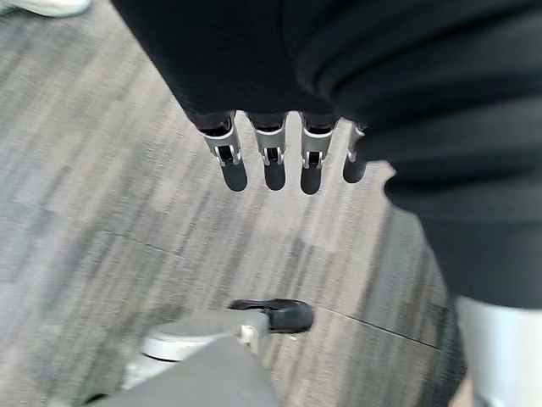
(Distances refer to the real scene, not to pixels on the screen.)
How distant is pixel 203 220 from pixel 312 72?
52.4 cm

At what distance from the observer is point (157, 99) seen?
1.973 feet

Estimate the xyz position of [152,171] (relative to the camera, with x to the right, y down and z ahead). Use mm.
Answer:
(-276, -88, 564)

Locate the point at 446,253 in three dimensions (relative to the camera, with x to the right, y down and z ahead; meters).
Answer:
(0.041, 0.010, 0.063)

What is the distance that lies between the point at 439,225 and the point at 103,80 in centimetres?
75.3

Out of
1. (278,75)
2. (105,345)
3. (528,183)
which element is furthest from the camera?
(105,345)

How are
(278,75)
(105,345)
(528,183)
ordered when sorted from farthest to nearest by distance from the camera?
(105,345), (278,75), (528,183)

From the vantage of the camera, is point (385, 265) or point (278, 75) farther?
point (385, 265)

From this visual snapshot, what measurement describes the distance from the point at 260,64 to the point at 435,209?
0.058m

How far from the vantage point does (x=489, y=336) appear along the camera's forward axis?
6.2 centimetres

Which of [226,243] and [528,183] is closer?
[528,183]

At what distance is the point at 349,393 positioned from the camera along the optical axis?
517 millimetres

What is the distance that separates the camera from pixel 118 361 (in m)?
0.494

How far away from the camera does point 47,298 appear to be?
0.498m

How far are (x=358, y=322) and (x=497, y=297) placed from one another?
542mm

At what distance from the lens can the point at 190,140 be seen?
586 millimetres

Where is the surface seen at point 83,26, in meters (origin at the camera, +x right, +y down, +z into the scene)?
(-0.466, -0.442, 0.607)

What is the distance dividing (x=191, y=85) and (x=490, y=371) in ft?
0.390

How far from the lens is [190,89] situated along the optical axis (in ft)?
0.275

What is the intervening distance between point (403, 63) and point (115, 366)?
644 millimetres

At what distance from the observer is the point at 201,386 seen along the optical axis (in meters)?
0.155

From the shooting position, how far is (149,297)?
51.9 centimetres

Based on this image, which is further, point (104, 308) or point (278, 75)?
point (104, 308)
